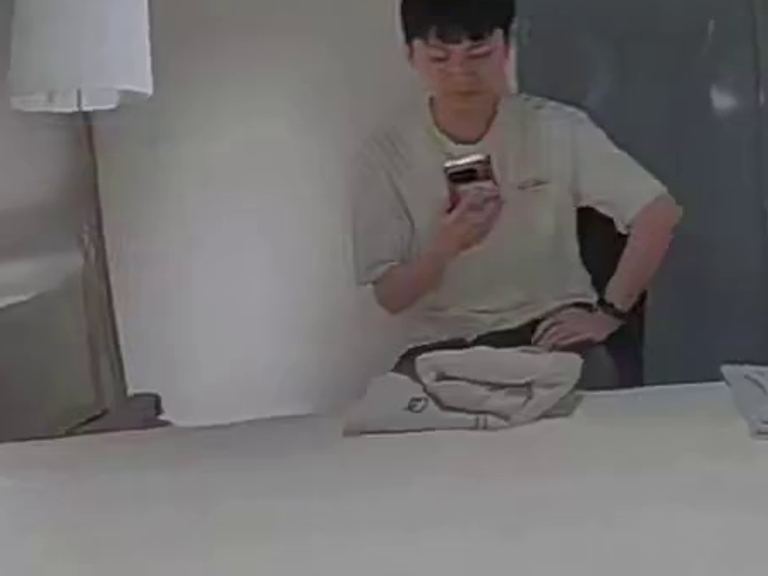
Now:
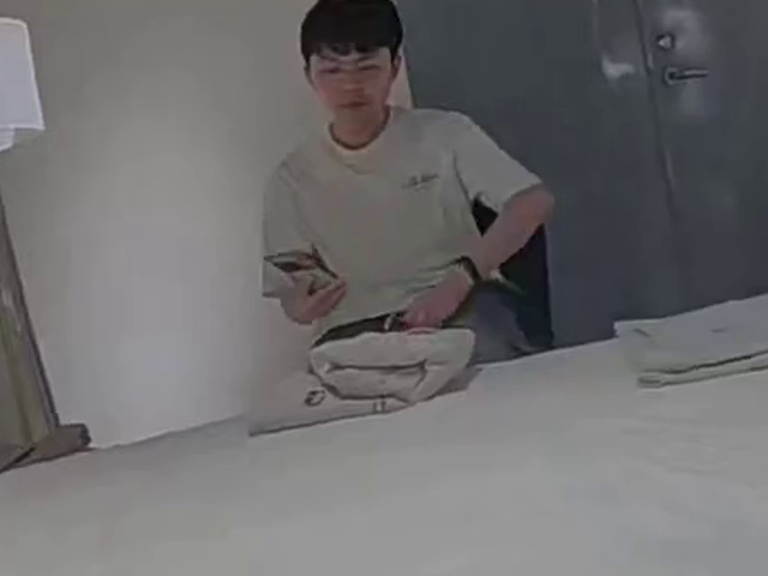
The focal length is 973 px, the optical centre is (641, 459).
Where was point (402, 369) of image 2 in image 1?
[508, 387]
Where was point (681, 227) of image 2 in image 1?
out of view
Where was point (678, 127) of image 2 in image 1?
out of view
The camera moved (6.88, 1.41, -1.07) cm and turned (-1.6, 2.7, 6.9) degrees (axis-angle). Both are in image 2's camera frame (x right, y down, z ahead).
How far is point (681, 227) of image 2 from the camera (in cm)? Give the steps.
Same point in image 1: out of view, so can't triangulate
Depth by eye ≈ 296.4 cm
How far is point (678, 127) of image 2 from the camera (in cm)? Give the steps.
Same point in image 1: out of view, so can't triangulate
Depth by eye ≈ 287.3 cm
